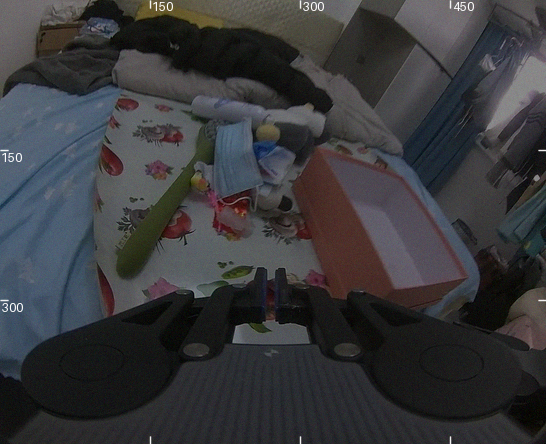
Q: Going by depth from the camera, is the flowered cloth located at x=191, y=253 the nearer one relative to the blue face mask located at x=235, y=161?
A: Yes
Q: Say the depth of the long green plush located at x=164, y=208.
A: Around 14.7 inches
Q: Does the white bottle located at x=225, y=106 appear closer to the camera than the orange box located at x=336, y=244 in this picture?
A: No
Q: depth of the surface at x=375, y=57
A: Around 77.2 inches
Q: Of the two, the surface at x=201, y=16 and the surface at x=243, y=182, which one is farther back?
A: The surface at x=201, y=16
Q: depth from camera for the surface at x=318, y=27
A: Around 67.3 inches
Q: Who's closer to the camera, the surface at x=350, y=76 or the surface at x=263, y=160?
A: The surface at x=263, y=160
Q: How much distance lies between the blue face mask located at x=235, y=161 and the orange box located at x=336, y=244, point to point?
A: Around 9.2 inches
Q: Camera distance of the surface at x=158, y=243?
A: Around 14.0 inches
